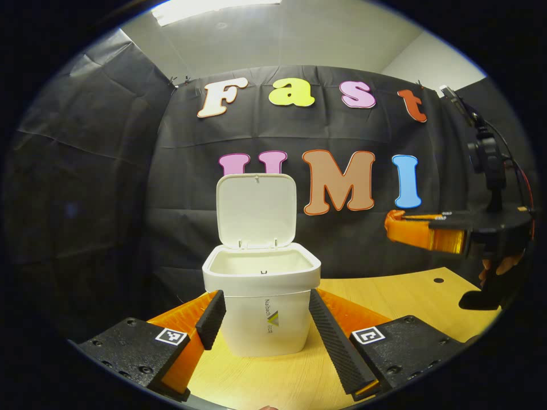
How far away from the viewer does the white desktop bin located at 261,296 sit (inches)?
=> Approximately 9.1 in.
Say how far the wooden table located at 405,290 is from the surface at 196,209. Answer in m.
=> It's about 0.986 m.
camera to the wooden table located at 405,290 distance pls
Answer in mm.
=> Its depth is about 476 mm.
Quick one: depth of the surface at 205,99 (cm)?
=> The depth is 76.3 cm.
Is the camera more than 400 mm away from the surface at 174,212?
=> Yes
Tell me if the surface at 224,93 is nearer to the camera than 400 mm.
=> No
